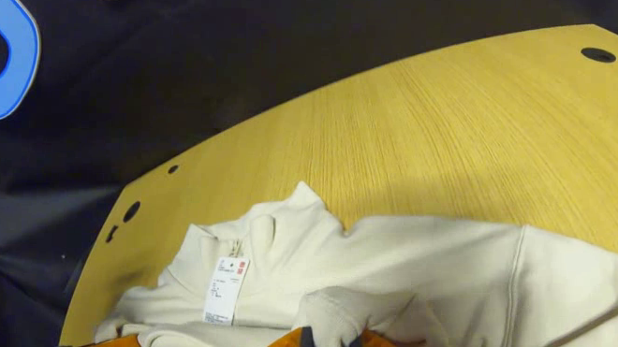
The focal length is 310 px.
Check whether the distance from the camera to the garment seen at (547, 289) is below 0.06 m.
no
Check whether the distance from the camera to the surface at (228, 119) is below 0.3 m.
no
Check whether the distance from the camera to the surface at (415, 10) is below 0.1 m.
no
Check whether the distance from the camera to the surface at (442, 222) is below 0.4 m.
yes
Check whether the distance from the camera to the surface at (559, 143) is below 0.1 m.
no
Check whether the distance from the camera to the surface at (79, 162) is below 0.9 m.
yes
